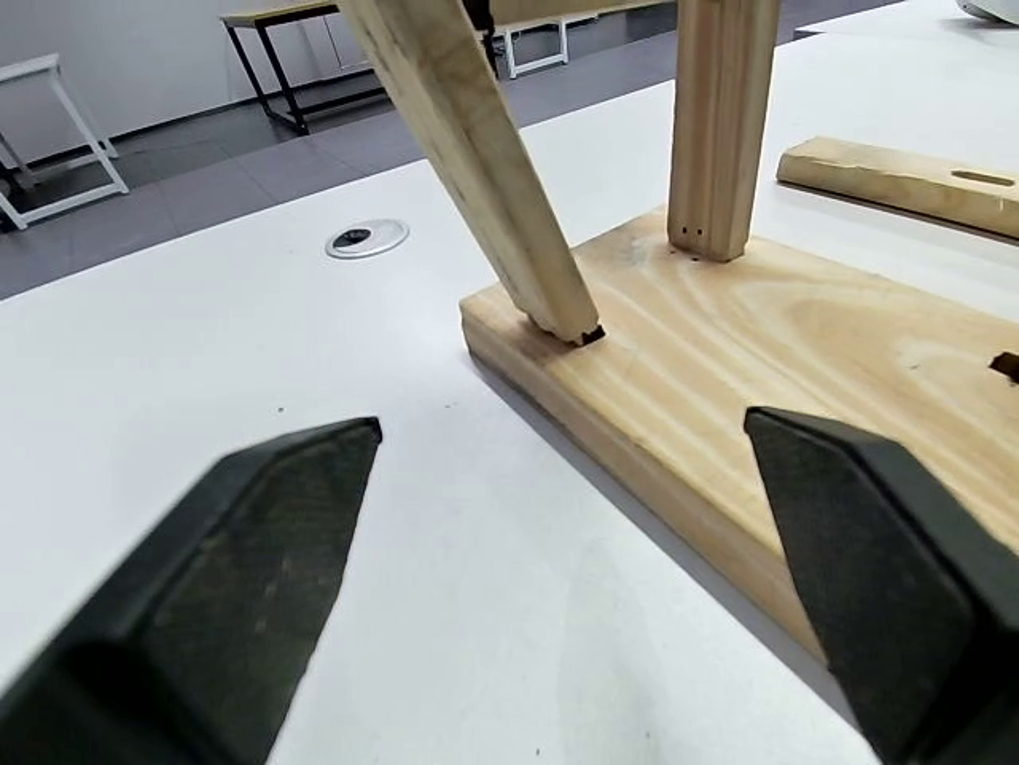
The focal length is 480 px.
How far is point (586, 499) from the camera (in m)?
0.175
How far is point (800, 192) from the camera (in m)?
0.330
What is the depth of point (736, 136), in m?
0.199
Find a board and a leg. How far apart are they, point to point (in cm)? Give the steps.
Board: at (784, 327), depth ≈ 19.0 cm
Leg: at (726, 35), depth ≈ 17.9 cm
Difference across the image ≈ 11.0 cm
Depth difference = 19.0 - 17.9 = 1.1 cm
Distance = √(difference across the image² + depth difference²) = √(11.0² + 1.1²) = 11.1 cm
